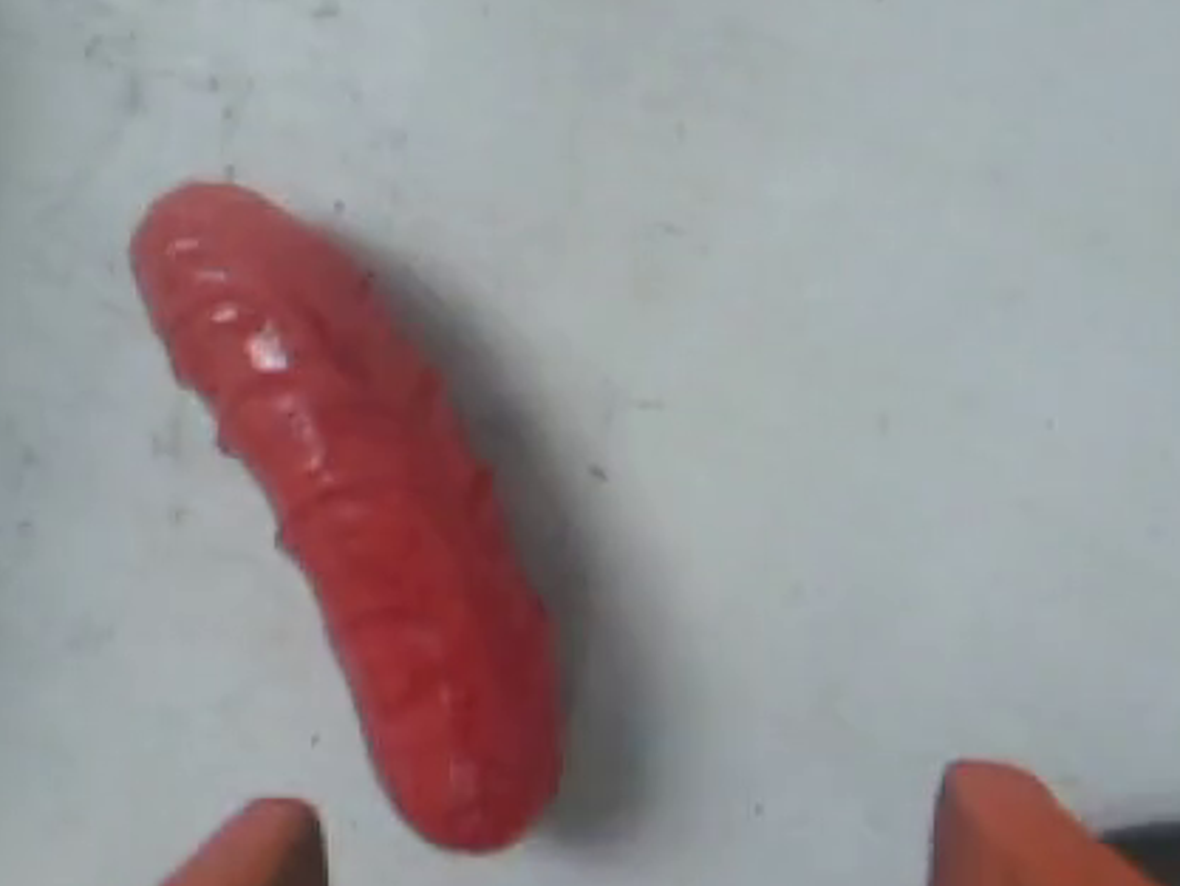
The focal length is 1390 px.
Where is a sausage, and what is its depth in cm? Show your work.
Pixel: (273, 324)
Edges: (212, 185), (534, 822)
Span in the image = sqrt((534 - 212)^2 + (822 - 185)^2) = 714 px
Physical span: about 8.8 cm
Depth = focal length * physical span / span in the image = 1390 * 8.8 / 714 = 17.1 cm
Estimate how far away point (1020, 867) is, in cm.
9.8
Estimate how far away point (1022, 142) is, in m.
0.186
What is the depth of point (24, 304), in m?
0.200
